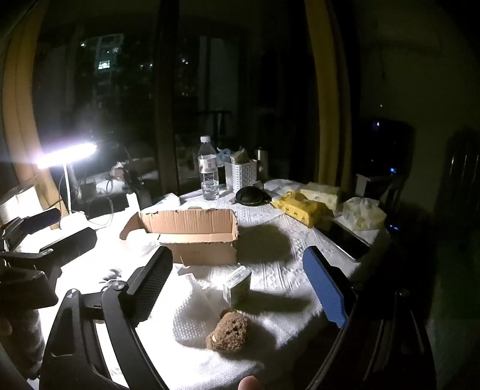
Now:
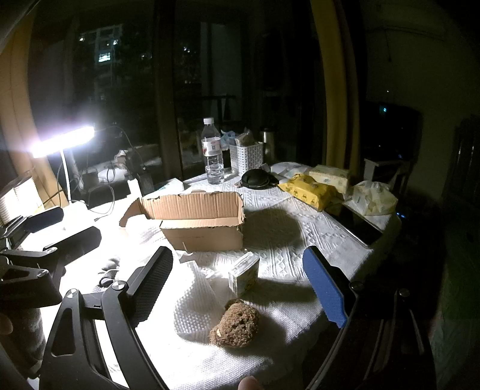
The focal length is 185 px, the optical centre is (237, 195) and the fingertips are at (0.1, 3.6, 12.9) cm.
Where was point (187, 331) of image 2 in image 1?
[184, 337]
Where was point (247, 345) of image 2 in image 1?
[240, 350]
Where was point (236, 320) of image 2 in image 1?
[230, 327]
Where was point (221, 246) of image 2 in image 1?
[216, 260]
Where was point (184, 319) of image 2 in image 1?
[182, 326]
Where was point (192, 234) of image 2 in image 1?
[189, 249]
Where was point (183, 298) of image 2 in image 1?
[182, 307]
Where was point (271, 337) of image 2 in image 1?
[262, 344]
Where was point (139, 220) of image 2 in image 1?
[139, 234]
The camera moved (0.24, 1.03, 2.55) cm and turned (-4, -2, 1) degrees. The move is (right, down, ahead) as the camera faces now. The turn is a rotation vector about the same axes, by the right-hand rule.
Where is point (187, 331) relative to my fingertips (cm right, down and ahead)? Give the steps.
Same point in image 1: (184, 337)
Lens distortion: too large to triangulate
Depth by eye ≈ 18.9 cm
Right of the camera ≈ -6.6 cm
Down from the camera ≈ 17.8 cm
From the fingertips = (right, down, depth) - fingertips = (-6.6, 17.8, 18.9) - (0.1, 3.6, 12.9) = (-6.7, 14.2, 6.0) cm
If I closed now, would that point be between the fingertips? no
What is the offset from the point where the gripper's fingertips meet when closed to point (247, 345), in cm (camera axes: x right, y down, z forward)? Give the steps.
Same point in image 1: (240, 350)
Lens distortion: too large to triangulate
Depth by eye ≈ 17.1 cm
Right of the camera ≈ 1.3 cm
Down from the camera ≈ 18.2 cm
From the fingertips = (right, down, depth) - fingertips = (1.3, 18.2, 17.1) - (0.1, 3.6, 12.9) = (1.2, 14.6, 4.2) cm
If I closed now, would that point be between the fingertips? no
